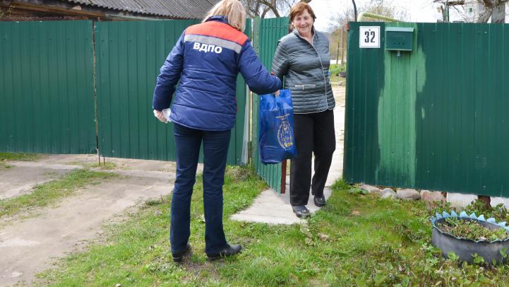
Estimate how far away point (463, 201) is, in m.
5.023
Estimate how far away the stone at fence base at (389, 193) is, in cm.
509.0
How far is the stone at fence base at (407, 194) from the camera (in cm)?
512.9
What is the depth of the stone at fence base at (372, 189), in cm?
519.7
